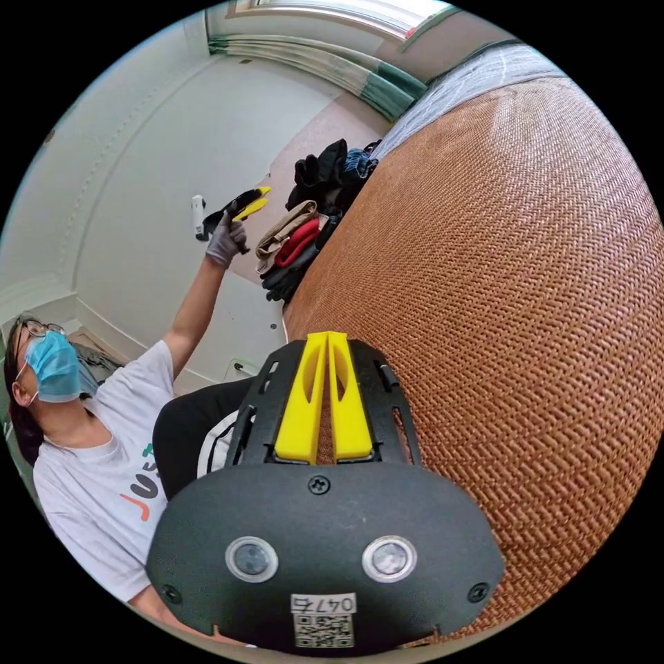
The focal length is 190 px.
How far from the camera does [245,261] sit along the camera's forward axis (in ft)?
4.060

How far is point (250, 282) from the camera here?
4.261 ft

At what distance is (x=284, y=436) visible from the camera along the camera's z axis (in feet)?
0.207

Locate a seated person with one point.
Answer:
(97, 470)

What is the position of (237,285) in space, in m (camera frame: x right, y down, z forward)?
(-0.712, -0.380, 1.285)

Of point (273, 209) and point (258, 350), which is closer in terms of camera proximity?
point (273, 209)

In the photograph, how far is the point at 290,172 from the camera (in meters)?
1.065

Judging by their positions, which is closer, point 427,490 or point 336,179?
point 427,490

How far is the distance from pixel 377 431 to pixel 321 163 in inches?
27.15

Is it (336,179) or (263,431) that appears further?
(336,179)

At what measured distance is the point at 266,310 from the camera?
4.588ft

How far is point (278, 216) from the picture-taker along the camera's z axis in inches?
45.57

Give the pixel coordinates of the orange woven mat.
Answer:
[526,290]

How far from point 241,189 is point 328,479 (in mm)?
1605

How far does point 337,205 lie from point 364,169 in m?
0.145

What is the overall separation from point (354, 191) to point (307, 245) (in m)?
0.228

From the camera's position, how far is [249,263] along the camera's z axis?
4.091 feet

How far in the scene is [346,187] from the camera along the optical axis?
485 millimetres

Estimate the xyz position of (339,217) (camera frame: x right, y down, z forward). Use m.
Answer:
(0.015, -0.365, 0.526)
